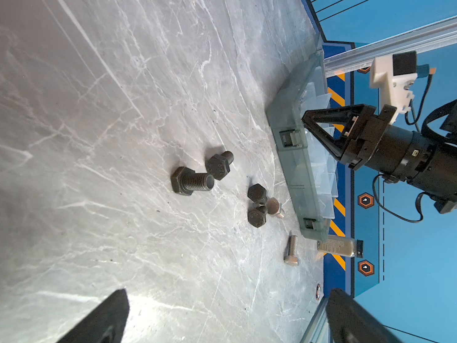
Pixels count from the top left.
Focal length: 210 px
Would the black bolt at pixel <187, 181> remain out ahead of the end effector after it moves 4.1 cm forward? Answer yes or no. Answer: yes
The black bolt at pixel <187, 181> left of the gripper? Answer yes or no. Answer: yes
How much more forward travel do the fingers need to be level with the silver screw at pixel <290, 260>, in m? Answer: 0.210 m
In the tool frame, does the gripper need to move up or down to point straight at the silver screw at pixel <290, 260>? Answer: down
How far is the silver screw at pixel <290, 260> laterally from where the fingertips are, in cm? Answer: 11.4 cm to the right
